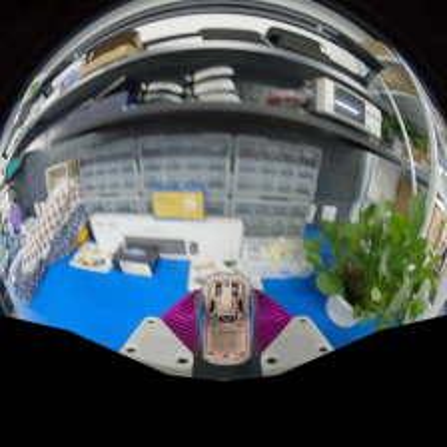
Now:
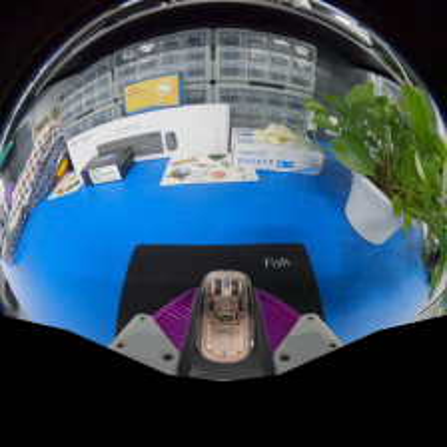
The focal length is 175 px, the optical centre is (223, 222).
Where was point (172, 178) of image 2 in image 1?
[196, 284]
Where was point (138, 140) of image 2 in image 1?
[164, 242]
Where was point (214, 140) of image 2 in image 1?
[229, 252]
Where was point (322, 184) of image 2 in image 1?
[311, 285]
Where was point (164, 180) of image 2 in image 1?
[190, 286]
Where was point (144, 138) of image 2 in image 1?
[170, 242]
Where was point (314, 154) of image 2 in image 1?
[306, 264]
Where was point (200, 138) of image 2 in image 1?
[217, 248]
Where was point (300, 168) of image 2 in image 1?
[295, 274]
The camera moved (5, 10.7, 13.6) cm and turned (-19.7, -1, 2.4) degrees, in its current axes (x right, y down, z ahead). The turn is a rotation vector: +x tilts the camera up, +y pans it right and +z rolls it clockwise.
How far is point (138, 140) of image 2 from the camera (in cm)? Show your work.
Same point in image 1: (164, 242)
Lens distortion: too large to triangulate
Depth ≈ 39.1 cm
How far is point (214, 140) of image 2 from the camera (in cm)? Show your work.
Same point in image 1: (229, 252)
Lens distortion: too large to triangulate
Depth ≈ 41.3 cm
